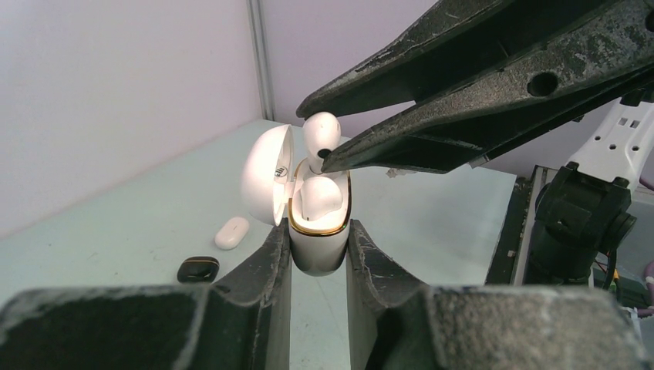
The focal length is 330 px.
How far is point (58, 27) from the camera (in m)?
0.545
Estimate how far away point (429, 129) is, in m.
0.128
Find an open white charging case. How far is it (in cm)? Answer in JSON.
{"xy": [318, 235], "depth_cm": 10.9}
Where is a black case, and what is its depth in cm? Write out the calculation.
Location: (198, 269)
Opposite edges: (178, 269), (218, 269)
Size in pixels = 218 - 178 = 40 px
Real size ≈ 5.4 cm
Depth = focal length · real size / size in pixels = 330 · 5.4 / 40 = 44.6 cm
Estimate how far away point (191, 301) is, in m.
0.038
